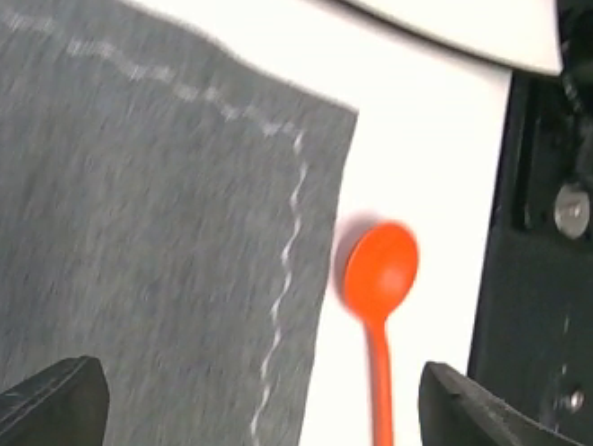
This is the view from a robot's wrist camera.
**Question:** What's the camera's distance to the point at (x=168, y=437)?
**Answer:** 0.251 meters

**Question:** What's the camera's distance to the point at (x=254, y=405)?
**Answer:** 0.274 meters

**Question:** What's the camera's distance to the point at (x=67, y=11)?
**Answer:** 0.247 meters

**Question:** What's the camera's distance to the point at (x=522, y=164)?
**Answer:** 0.373 meters

